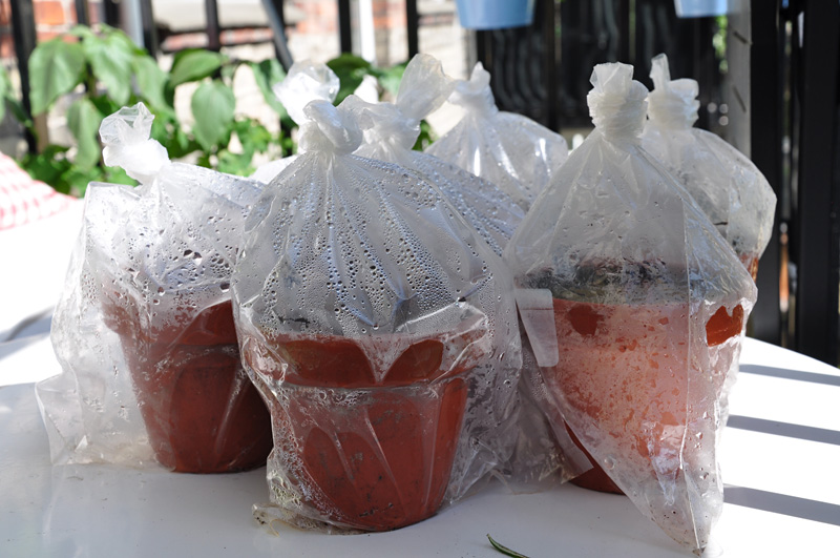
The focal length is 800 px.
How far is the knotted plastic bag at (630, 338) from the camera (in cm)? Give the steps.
Edge pixels: (600, 65), (700, 551)
True size: about 39.0 cm
Size in pixels = sqrt((700 - 600)^2 + (551 - 65)^2) = 496 px
Depth = focal length * true size / size in pixels = 800 * 39.0 / 496 = 62.9 cm
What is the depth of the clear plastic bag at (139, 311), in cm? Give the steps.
Edge pixels: (144, 104), (144, 465)
True size: about 33.0 cm
Size in pixels = 465 - 104 = 361 px
Depth = focal length * true size / size in pixels = 800 * 33.0 / 361 = 73.1 cm
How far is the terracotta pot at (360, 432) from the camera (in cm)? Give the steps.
Edge pixels: (243, 359), (477, 359)
True size: about 18.0 cm
Size in pixels = 477 - 243 = 234 px
Depth = focal length * true size / size in pixels = 800 * 18.0 / 234 = 61.5 cm
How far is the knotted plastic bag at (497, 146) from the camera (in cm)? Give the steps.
Edge pixels: (448, 99), (551, 177)
True size: about 16.0 cm
Size in pixels = sqrt((551 - 448)^2 + (177 - 99)^2) = 129 px
Depth = focal length * true size / size in pixels = 800 * 16.0 / 129 = 99.2 cm
